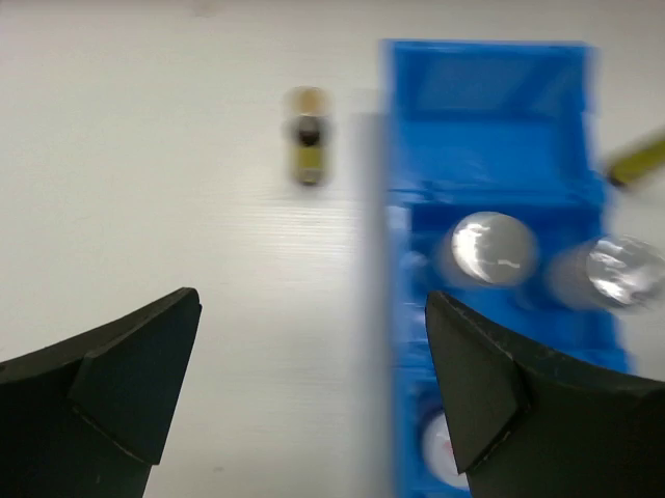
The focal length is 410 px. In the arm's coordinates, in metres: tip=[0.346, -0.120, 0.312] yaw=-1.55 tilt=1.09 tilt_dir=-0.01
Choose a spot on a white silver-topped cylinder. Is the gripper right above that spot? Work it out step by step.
White silver-topped cylinder: pixel (608, 272)
Going straight down, the gripper lands at: (304, 323)
Offset right in the image: about 0.232 m
Offset up in the image: about 0.034 m
Image right, in the arm's axes = (cos(yaw), sin(yaw)) = (cos(-1.55), sin(-1.55)) = (0.021, -1.000)
Image up, in the arm's axes = (-sin(yaw), cos(yaw)) = (1.000, 0.021)
Move = offset right * image right + offset up * image up = 0.232 * (0.021, -1.000) + 0.034 * (1.000, 0.021) = (0.039, -0.231) m
New position = tip + move = (0.346, -0.120) + (0.039, -0.231) = (0.385, -0.351) m
Length of the move = sqrt(0.039^2 + (-0.231)^2) = 0.234 m
Lined up (within 0.02 m)? 0.234 >= 0.02, so no
